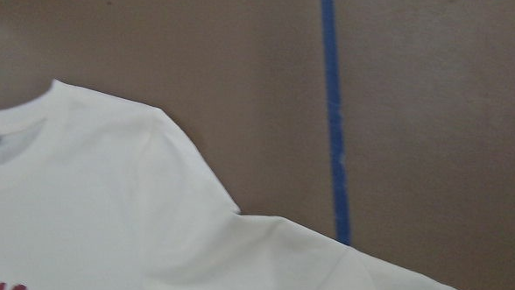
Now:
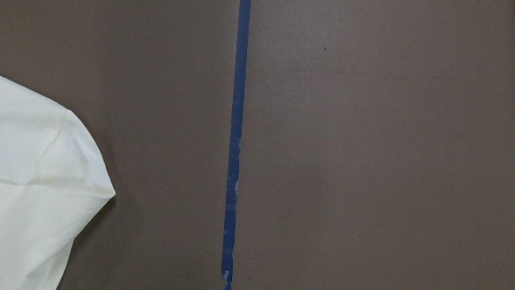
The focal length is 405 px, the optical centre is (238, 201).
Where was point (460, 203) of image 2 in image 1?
out of view
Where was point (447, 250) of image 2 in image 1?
out of view
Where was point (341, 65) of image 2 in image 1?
out of view
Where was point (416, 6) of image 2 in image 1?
out of view
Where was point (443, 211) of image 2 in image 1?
out of view
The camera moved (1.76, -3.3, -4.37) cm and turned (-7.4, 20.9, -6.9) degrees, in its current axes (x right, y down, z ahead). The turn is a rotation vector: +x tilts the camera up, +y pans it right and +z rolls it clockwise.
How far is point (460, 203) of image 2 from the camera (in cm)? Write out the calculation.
Match in image 1: out of view, so can't triangulate
Estimated depth ≈ 35.4 cm
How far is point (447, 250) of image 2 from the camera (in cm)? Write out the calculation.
Match in image 1: out of view, so can't triangulate
Estimated depth ≈ 35.1 cm
